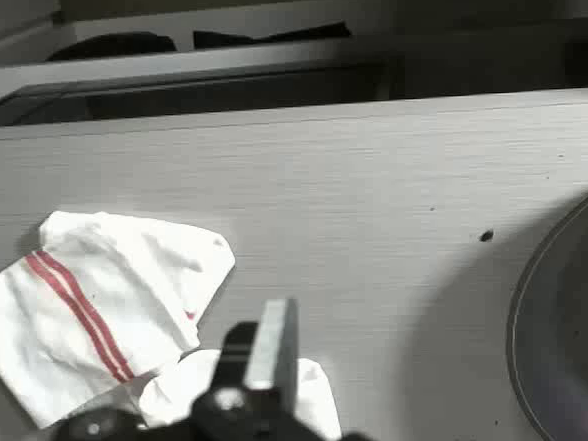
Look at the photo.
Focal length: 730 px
In this picture, how far from the camera is the countertop at pixel column 358, row 183? -> 0.574 meters
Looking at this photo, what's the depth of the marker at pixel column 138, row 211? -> Not found
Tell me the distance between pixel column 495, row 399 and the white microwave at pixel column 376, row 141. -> Not in view
Pixel column 351, row 244 — depth? -> 0.597 meters
camera to pixel column 477, row 367 distance pls -> 0.620 meters
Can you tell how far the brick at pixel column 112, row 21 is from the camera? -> No brick in this image
